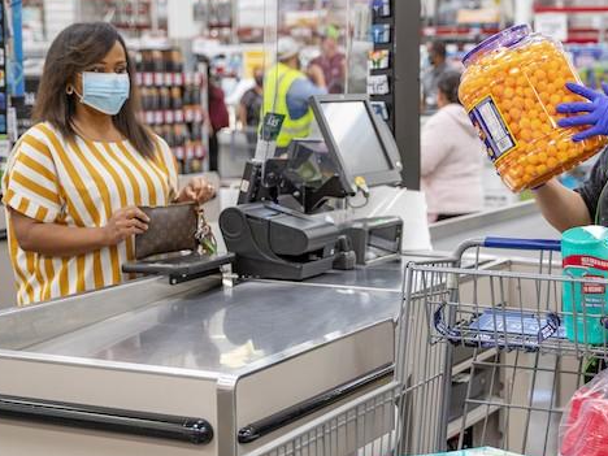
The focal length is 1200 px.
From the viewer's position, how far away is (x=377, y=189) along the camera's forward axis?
3.91 meters

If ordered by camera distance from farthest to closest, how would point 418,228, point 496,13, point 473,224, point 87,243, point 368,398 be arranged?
1. point 496,13
2. point 473,224
3. point 418,228
4. point 87,243
5. point 368,398

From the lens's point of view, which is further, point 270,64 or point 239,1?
point 239,1

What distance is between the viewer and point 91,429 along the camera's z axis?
93.5 inches

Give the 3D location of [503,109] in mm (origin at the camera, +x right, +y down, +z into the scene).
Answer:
(346, -206, 2073)

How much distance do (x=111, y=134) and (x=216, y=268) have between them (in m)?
0.53

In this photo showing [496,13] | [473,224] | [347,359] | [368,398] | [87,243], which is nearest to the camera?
[368,398]

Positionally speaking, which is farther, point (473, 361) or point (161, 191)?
point (161, 191)

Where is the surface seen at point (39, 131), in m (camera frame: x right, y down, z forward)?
(-0.72, -0.26, 3.34)

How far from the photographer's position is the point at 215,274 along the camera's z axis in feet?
11.2

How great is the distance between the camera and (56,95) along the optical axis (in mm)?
3404

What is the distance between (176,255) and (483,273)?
1.55 metres

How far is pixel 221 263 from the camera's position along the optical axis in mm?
3301

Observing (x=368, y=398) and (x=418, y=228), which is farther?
(x=418, y=228)

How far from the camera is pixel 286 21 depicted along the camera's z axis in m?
7.40

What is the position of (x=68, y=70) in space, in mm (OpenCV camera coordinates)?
(-656, -438, 3396)

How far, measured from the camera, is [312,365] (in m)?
2.50

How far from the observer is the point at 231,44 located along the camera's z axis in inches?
680

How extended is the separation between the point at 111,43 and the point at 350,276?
95cm

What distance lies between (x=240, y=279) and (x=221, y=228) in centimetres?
16

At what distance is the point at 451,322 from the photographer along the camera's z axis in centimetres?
208

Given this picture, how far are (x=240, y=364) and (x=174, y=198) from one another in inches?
50.9

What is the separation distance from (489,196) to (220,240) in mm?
4839
